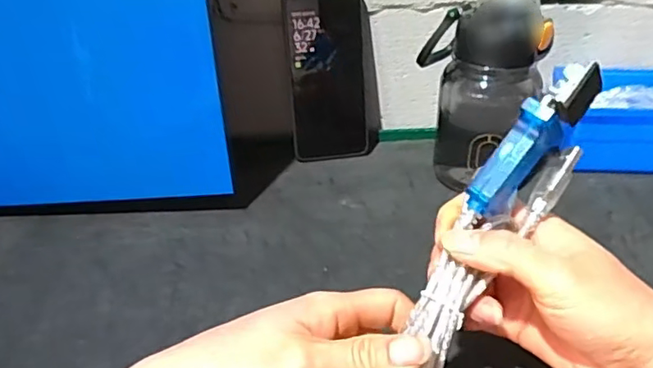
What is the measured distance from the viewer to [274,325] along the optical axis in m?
0.266

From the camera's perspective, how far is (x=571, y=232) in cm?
29.0

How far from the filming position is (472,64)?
0.504m

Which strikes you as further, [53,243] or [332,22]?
[332,22]

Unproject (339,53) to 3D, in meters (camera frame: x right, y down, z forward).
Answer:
(0.018, -0.181, 0.823)

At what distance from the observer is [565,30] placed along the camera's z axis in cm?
59.8

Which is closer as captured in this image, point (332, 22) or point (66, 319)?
point (66, 319)

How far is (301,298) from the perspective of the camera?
0.904 ft

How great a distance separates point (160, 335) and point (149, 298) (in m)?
0.042

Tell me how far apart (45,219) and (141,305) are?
0.506ft

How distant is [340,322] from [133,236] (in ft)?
0.883

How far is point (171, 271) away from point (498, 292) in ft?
0.833

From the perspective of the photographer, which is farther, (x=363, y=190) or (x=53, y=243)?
(x=363, y=190)

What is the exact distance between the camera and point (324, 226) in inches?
19.79

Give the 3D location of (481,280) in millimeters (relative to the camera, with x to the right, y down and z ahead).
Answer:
(79, 49, 288)

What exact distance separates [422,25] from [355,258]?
0.260 m

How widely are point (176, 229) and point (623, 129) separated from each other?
1.371 feet

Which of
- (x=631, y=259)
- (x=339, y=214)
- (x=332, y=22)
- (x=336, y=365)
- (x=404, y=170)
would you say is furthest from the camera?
(x=332, y=22)

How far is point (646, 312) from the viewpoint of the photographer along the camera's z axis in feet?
0.848

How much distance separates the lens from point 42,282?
445 mm

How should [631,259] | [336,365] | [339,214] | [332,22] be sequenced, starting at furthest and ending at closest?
[332,22] → [339,214] → [631,259] → [336,365]

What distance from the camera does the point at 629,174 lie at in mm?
556

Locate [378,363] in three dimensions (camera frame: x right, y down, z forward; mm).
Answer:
(24, 82, 259)
